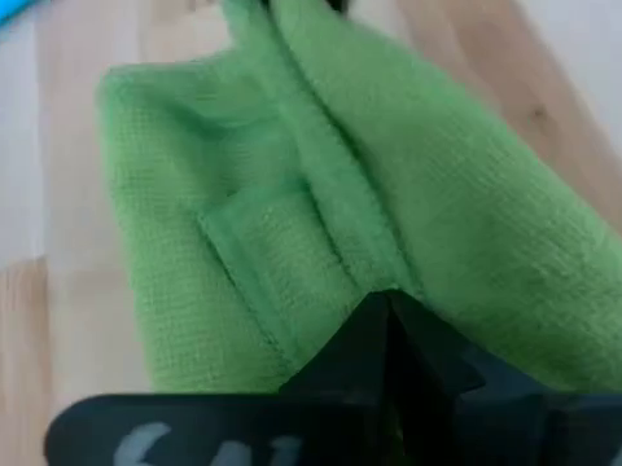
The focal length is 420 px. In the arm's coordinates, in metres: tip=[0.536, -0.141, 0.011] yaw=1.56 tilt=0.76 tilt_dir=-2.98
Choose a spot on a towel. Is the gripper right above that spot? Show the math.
Towel: at (354, 206)
Spot straight below the gripper: (384, 315)
Offset right in the picture ≈ -0.006 m
Offset up in the picture ≈ 0.026 m
Picture right, in the arm's axes = (cos(yaw), sin(yaw)) = (cos(1.56), sin(1.56)) = (0.011, 1.000)
Picture up, in the arm's axes = (-sin(yaw), cos(yaw)) = (-1.000, 0.011)
Move = offset right × picture right + offset up × picture up = -0.006 × (0.011, 1.000) + 0.026 × (-1.000, 0.011) = (-0.026, -0.006) m
Goal = tip + move = (0.536, -0.141) + (-0.026, -0.006) = (0.510, -0.147) m
Distance to move = √((-0.026)² + (-0.006)²) = 0.027 m
Lined up (within 0.02 m)? 0.027 ≥ 0.02, so no
